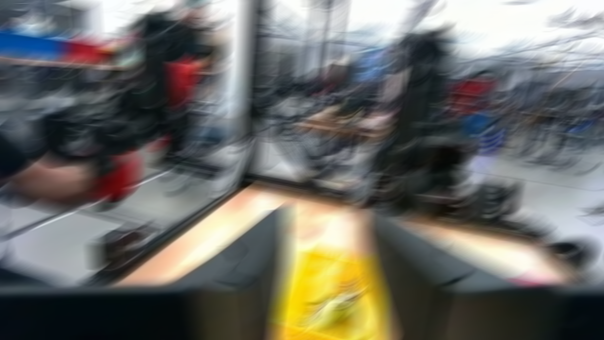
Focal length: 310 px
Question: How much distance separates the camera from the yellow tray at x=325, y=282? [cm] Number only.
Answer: 40.5

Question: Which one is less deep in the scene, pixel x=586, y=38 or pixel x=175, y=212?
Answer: pixel x=175, y=212

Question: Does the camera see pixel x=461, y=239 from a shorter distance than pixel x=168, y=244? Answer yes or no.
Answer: no

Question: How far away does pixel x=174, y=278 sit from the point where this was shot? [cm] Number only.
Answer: 44.2

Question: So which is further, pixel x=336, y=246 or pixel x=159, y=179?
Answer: pixel x=159, y=179

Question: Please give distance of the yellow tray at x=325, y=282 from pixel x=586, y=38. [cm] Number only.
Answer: 639.0

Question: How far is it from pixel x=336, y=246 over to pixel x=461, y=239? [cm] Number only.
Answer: 29.3

